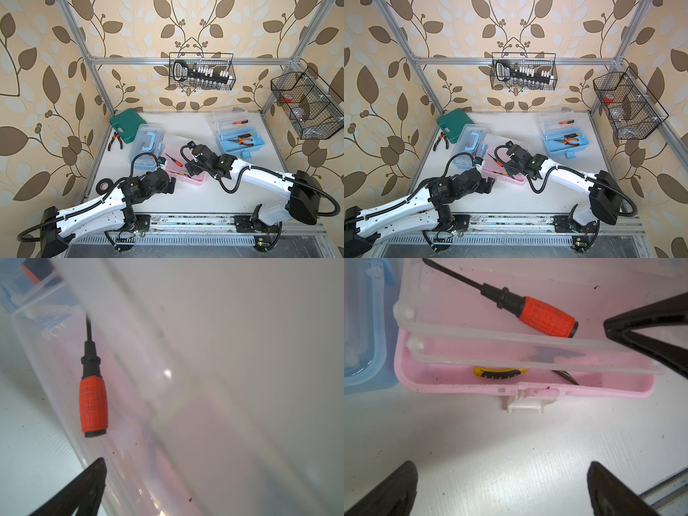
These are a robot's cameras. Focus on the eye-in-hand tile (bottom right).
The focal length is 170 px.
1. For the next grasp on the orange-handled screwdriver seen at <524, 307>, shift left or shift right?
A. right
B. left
A
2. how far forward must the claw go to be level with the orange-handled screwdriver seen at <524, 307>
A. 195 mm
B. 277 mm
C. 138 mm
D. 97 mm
D
